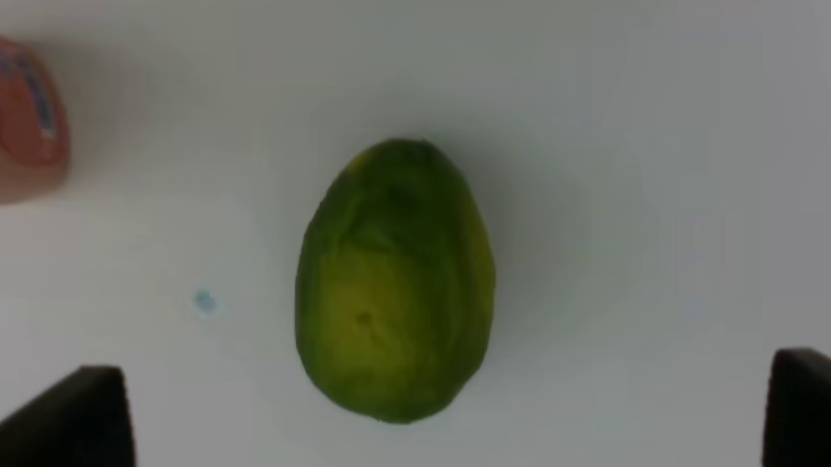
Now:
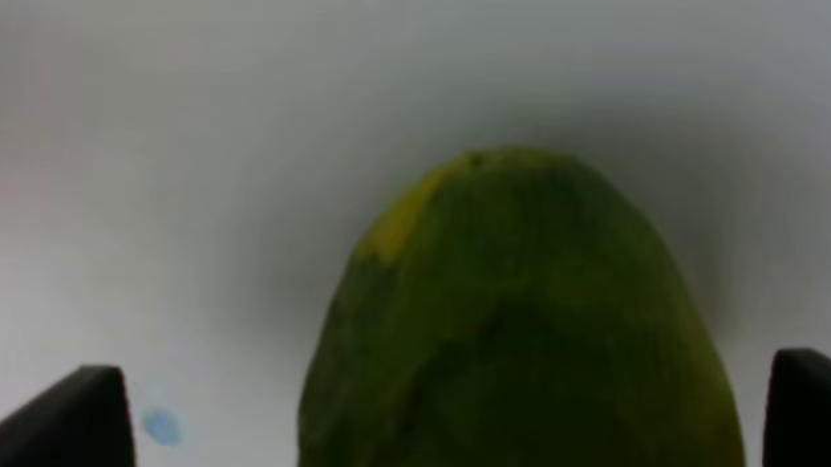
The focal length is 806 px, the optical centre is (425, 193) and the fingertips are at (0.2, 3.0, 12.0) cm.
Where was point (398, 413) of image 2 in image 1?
[347, 224]
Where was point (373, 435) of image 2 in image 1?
[336, 235]
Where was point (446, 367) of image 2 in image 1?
[366, 206]
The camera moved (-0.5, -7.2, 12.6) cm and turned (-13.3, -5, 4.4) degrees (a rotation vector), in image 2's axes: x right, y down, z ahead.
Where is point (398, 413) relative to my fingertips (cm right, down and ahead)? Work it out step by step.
Match in image 1: (347, 224)
Lens distortion: small
Without the rotation = (347, 224) rotated by (13.3, 5, -4.4) degrees = (412, 39)
Disparity in y = 39 - 413 = -374 px
Pixels from centre = 39 - 193 = -154 px
Depth = (focal length · move down - pixels from centre · move ahead) / disparity = (806 · (-7.2) - (-154) · 12.6) / (-374) = (-5803.2 - (-1940.4)) / (-374) = -3862.8 / (-374) = 10.3 cm
Right of the camera = (x - centre x) · depth / focal length = (398 - 425) · 10.3 / 806 = -0.3 cm
Down from the camera = (y - centre y) · depth / focal length = (413 - 193) · 10.3 / 806 = 2.8 cm
From the fingertips = (right, down, depth) - fingertips = (-0.3, 2.8, 10.3) - (0.2, 3.0, 12.0) = (-0.5, -0.2, -1.7) cm
Between the fingers? yes
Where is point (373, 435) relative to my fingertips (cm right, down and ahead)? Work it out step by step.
Match in image 1: (336, 235)
Lens distortion: small
Without the rotation = (336, 235) rotated by (13.3, 5, -4.4) degrees = (402, 51)
Disparity in y = 51 - 435 = -384 px
Pixels from centre = 51 - 193 = -142 px
Depth = (focal length · move down - pixels from centre · move ahead) / disparity = (806 · (-7.2) - (-142) · 12.6) / (-384) = (-5803.2 - (-1789.2)) / (-384) = -4014 / (-384) = 10.5 cm
Right of the camera = (x - centre x) · depth / focal length = (373 - 425) · 10.5 / 806 = -0.7 cm
Down from the camera = (y - centre y) · depth / focal length = (435 - 193) · 10.5 / 806 = 3.2 cm
From the fingertips = (right, down, depth) - fingertips = (-0.7, 3.2, 10.5) - (0.2, 3.0, 12.0) = (-0.9, 0.2, -1.5) cm
Between the fingers? yes
